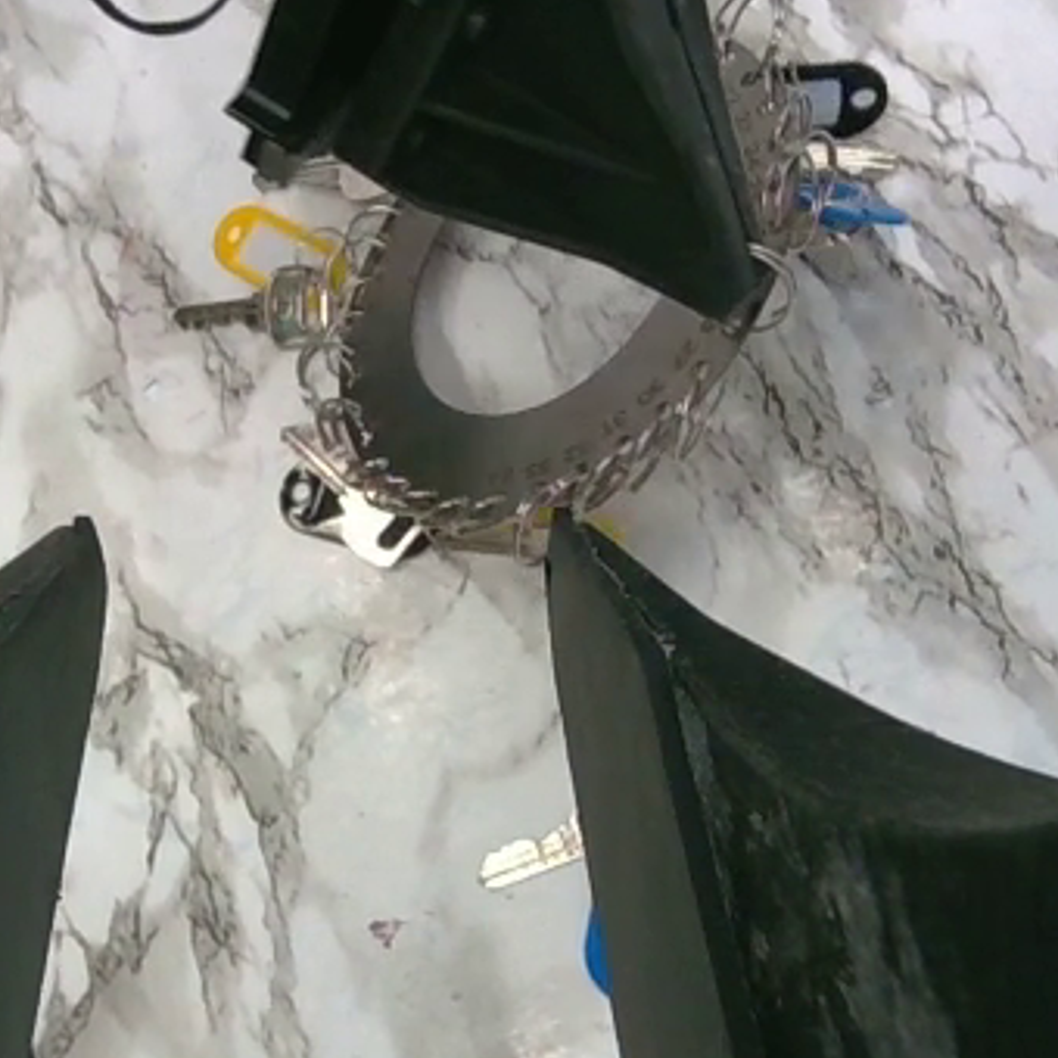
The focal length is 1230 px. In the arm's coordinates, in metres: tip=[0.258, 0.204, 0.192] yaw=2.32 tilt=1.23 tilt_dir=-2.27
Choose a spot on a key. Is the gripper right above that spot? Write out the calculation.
Key: at (521, 863)
Spot straight below the gripper: (578, 691)
Error right in the image ≈ -0.017 m
Error up in the image ≈ -0.040 m
Image right, in the arm's axes = (cos(yaw), sin(yaw)) = (cos(2.32), sin(2.32)) = (-0.681, 0.732)
Image up, in the arm's axes = (-sin(yaw), cos(yaw)) = (-0.732, -0.681)
Move = error right × image right + error up × image up = -0.017 × (-0.681, 0.732) + (-0.040) × (-0.732, -0.681) = (0.041, 0.015) m
New position = tip + move = (0.258, 0.204) + (0.041, 0.015) = (0.299, 0.219) m
Distance to move = √(0.041² + 0.015²) = 0.044 m
Lined up (within 0.02 m)? 0.044 ≥ 0.02, so no
